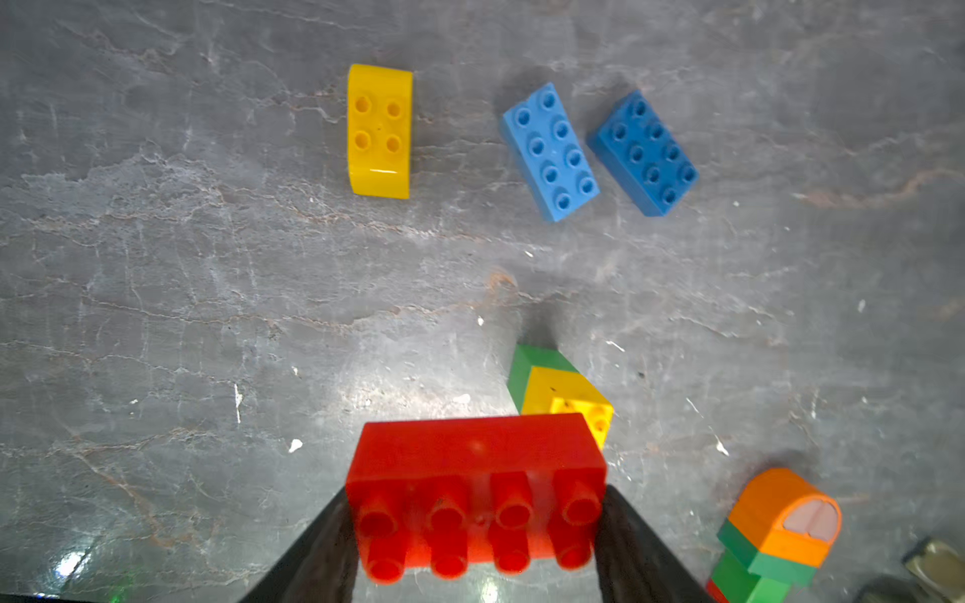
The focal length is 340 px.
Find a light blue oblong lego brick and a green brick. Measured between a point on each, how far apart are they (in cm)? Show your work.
Light blue oblong lego brick: at (538, 132), depth ≈ 18.9 cm
Green brick: at (769, 566), depth ≈ 26.8 cm
Offset across the image ≈ 34.9 cm
Depth offset = 26.8 - 18.9 = 7.9 cm
Straight-line distance = √(offset across the image² + depth offset²) = √(34.9² + 7.9²) = 35.8 cm
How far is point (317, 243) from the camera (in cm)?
20.4
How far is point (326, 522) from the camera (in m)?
0.076
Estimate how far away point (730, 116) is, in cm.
22.1
